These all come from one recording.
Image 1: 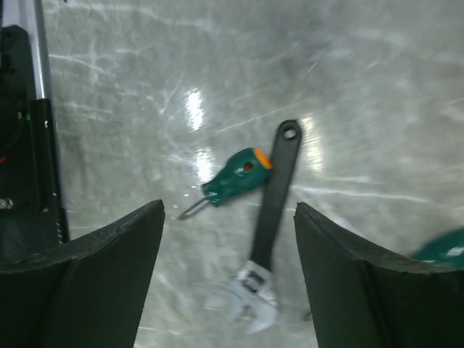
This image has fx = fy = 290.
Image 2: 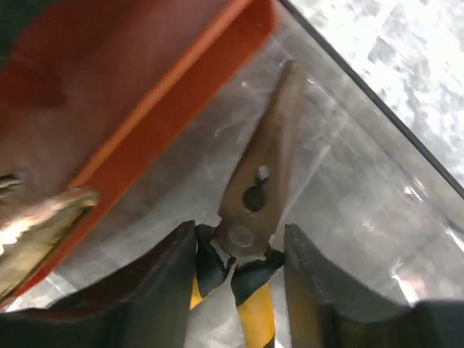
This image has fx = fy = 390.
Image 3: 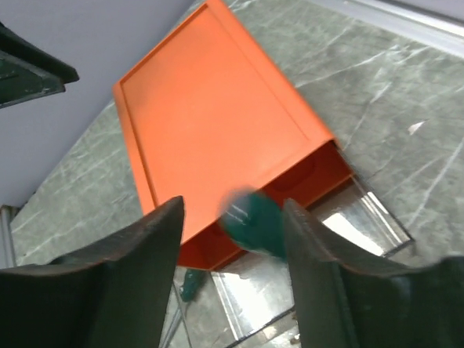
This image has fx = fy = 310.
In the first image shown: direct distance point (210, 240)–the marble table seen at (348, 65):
20.2cm
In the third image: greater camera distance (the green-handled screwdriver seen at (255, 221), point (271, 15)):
point (271, 15)
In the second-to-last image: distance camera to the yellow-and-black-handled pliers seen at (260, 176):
13.4cm
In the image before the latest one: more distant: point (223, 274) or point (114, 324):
point (223, 274)
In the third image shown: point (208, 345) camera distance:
35.4cm
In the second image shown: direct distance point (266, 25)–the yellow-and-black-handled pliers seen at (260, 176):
7.4cm
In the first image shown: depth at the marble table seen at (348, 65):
25.2cm
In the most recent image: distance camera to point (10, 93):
28.1cm
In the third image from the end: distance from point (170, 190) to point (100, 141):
9.0cm
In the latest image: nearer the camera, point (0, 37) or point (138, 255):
point (138, 255)
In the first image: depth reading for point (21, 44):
30.1cm
